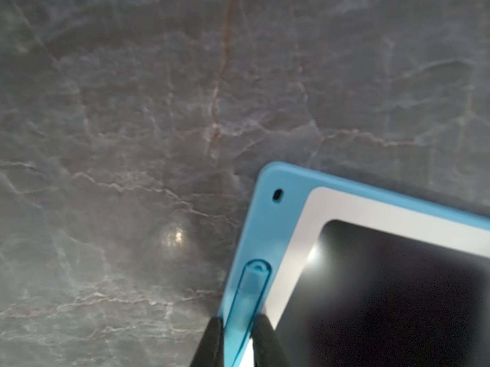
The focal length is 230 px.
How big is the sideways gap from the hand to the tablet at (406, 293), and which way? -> 0.064 meters right
